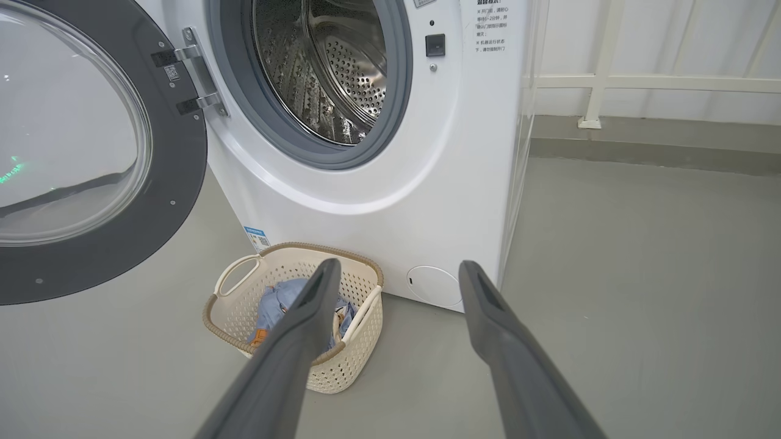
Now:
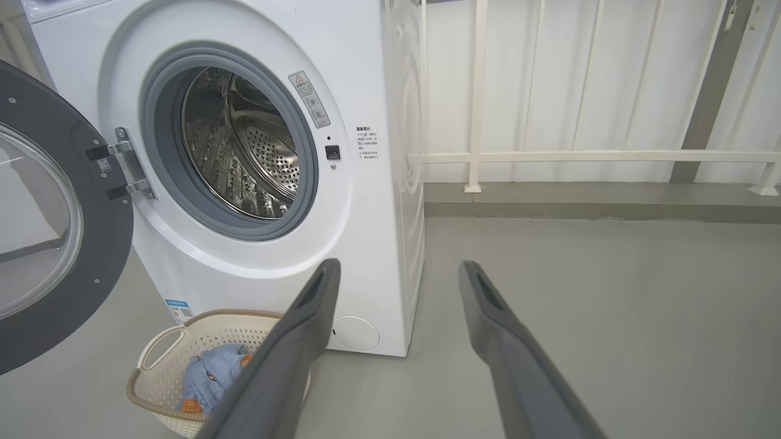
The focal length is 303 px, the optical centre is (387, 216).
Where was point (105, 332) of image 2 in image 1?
[196, 251]
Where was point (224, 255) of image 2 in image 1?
[299, 184]
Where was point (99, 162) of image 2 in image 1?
[166, 69]
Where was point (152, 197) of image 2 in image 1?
[225, 114]
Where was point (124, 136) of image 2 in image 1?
[192, 39]
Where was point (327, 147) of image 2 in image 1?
[428, 38]
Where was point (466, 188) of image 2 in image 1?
[581, 122]
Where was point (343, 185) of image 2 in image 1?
[445, 95]
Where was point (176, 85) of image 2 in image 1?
out of view
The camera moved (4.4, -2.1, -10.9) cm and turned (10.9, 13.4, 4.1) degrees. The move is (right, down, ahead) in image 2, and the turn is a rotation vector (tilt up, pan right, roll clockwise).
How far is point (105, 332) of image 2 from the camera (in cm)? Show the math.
In image 1: (196, 251)
Lens distortion: too large to triangulate
Depth ≈ 79.4 cm
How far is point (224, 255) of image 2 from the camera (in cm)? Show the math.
In image 1: (299, 184)
Lens distortion: small
Without the rotation = (299, 184) rotated by (-10.9, -13.4, -4.1) degrees = (215, 252)
Parallax in x = 215 − 224 = -9 px, too small to triangulate
Depth ≈ 61.4 cm
